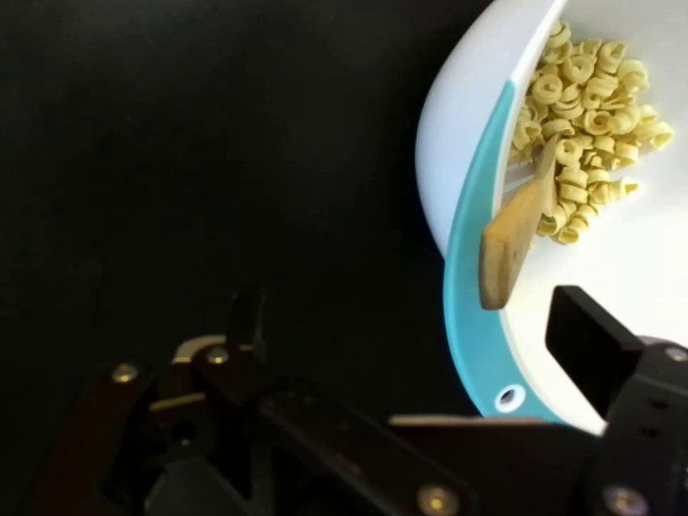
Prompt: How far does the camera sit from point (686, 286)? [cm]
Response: Its depth is about 37.3 centimeters.

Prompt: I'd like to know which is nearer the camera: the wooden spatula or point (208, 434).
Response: That would be point (208, 434).

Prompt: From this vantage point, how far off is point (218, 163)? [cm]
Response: 31.0 centimeters, roughly.

